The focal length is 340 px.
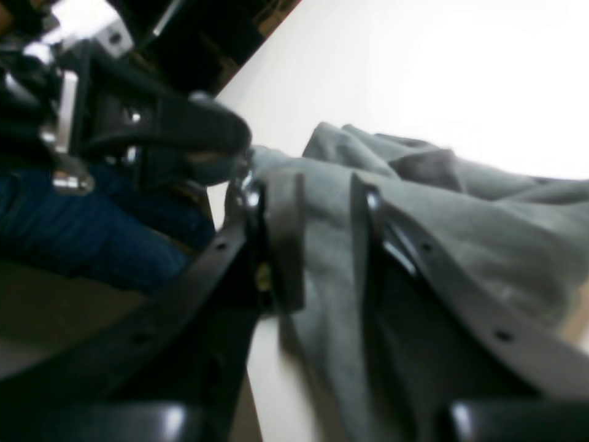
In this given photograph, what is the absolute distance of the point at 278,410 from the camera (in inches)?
8.94

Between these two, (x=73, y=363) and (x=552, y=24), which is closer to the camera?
(x=73, y=363)

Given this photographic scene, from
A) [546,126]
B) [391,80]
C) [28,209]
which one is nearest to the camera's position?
[546,126]

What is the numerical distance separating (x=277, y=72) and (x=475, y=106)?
316mm

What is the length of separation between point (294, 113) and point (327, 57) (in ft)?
0.27

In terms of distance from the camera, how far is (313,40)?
0.45 m

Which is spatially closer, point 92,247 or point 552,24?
point 552,24

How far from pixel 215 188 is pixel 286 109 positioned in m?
0.13

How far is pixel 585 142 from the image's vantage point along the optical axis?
174mm

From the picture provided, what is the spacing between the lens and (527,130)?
200 mm

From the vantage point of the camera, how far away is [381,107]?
301 mm

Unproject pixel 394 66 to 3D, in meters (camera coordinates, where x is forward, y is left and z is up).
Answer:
(0.316, -0.096, 0.149)

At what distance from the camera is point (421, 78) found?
284mm

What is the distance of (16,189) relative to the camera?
2.471 ft

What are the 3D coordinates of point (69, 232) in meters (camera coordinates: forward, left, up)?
(0.811, 0.507, -0.027)

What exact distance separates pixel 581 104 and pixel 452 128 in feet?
0.25

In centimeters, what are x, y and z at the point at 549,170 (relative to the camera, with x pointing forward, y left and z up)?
(18.0, -14.7, 2.9)

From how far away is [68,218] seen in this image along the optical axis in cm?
81.0

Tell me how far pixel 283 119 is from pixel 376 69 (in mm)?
124

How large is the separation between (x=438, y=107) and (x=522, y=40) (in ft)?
0.24

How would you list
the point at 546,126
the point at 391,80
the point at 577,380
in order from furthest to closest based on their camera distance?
the point at 391,80 > the point at 546,126 > the point at 577,380

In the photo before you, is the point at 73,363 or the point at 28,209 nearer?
the point at 73,363

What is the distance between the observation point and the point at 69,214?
81.3cm
